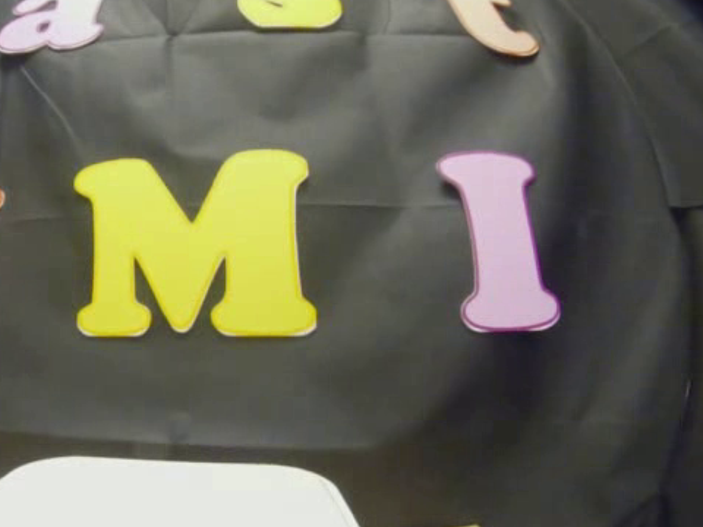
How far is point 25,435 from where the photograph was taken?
52.0 cm

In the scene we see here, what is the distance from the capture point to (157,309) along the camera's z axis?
607 mm

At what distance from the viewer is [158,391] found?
0.585 metres

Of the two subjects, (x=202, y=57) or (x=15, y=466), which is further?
(x=202, y=57)

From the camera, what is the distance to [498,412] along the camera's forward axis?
0.658m

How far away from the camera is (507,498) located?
2.140 feet

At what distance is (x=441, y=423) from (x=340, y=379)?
0.173 meters

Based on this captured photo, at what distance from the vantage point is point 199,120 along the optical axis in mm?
673

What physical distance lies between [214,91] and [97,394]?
0.576 m

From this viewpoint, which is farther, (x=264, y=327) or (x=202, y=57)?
(x=202, y=57)

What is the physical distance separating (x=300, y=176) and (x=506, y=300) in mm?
358

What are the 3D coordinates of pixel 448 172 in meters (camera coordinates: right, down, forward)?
(0.163, -0.160, 0.707)

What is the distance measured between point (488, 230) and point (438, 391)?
27.0 centimetres

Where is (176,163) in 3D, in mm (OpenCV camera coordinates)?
(-246, -177, 649)

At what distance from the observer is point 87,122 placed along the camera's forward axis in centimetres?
64.2

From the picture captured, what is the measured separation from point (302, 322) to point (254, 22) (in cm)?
59.9

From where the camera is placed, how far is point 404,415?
63.2 cm

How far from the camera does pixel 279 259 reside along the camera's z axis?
64.8cm

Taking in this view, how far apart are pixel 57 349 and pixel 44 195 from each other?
28.4 cm

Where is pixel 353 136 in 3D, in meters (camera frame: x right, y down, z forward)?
(0.020, -0.220, 0.709)
